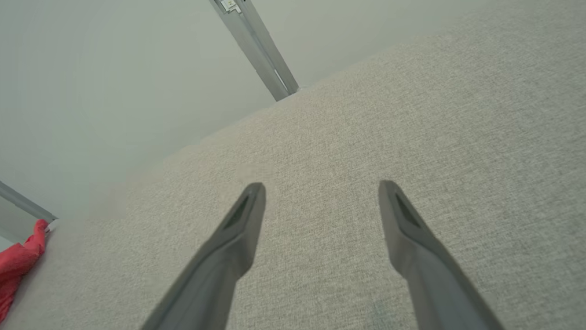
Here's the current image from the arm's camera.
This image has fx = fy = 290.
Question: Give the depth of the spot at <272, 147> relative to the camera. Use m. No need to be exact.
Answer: about 0.31 m

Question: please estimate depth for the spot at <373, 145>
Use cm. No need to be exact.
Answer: about 23 cm

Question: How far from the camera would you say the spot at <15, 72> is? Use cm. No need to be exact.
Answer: about 71 cm

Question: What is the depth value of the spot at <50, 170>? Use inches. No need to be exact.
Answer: about 36 in

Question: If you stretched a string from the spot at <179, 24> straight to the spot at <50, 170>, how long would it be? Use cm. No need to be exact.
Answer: about 68 cm

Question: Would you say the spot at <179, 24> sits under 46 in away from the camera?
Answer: yes

